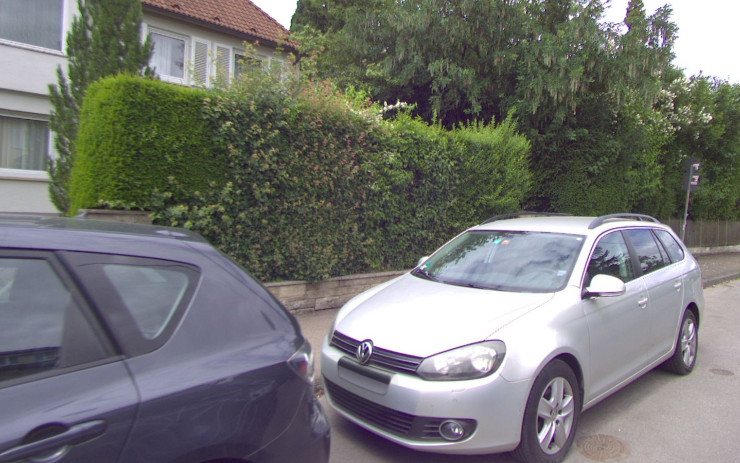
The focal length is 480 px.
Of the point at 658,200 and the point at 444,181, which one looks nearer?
the point at 444,181

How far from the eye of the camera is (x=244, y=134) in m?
5.50

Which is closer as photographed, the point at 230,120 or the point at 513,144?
the point at 230,120

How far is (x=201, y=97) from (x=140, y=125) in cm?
69

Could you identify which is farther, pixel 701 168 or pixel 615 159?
pixel 701 168

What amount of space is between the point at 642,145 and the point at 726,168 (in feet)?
20.7

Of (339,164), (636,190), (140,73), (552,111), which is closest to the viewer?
(140,73)

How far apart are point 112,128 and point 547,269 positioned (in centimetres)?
448

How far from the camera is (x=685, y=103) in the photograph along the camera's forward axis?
1234cm

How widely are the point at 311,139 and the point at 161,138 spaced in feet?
5.87

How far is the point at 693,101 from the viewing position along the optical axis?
12237 mm

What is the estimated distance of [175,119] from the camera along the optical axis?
16.4ft

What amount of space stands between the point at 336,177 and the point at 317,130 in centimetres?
64

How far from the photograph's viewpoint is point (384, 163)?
6.73 metres

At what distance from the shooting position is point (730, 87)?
14.2m

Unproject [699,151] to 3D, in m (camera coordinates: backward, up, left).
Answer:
(-13.96, 2.30, -9.81)

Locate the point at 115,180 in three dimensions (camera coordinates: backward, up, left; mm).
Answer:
(-4804, 485, 2497)

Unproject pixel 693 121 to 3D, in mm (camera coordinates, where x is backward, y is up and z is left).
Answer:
(-12566, 2843, -8672)

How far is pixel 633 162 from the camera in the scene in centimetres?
1129

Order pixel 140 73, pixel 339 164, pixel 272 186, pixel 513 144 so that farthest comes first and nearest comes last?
pixel 513 144, pixel 339 164, pixel 272 186, pixel 140 73

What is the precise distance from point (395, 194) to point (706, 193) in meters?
12.7

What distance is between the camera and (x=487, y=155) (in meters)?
8.13

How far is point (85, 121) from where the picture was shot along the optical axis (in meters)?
5.04
